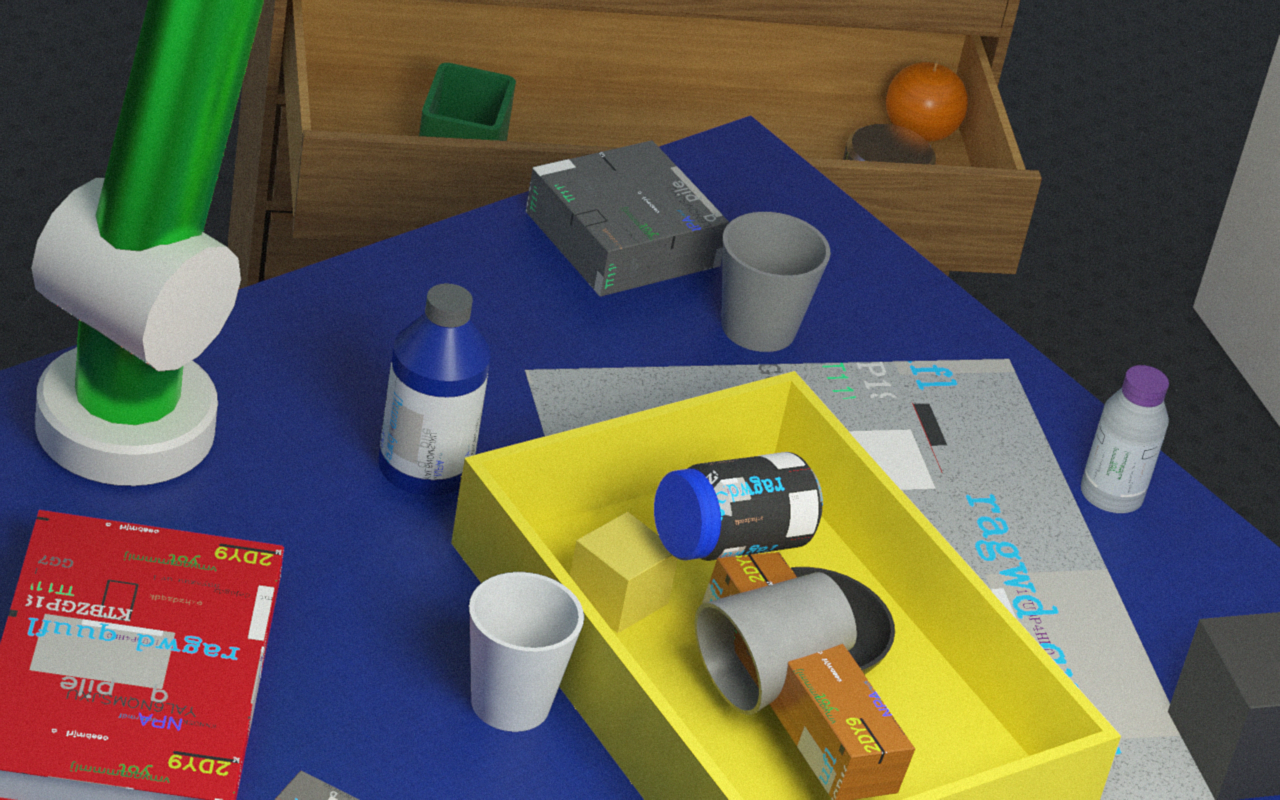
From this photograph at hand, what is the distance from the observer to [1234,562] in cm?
240.3

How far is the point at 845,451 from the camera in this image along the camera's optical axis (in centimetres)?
232.3

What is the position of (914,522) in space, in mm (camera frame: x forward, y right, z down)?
(2270, 181, 81)

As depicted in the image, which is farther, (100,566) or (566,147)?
(566,147)

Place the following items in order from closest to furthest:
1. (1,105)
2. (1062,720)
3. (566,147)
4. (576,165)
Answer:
(1062,720) → (576,165) → (566,147) → (1,105)

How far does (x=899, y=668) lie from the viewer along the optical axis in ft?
7.42

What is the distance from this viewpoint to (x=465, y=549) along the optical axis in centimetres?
227.8

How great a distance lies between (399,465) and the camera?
91.29 inches

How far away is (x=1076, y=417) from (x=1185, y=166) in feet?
5.23

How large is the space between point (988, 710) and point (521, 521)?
0.33 m

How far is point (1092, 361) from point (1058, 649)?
1.44 m

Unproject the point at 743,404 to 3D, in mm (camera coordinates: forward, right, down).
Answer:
(2352, 71, 3)

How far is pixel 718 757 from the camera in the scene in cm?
217.1

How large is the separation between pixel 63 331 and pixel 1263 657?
5.387 feet

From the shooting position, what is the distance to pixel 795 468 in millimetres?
2227

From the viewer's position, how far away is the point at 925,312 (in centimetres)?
257.4

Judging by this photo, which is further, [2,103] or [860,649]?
[2,103]
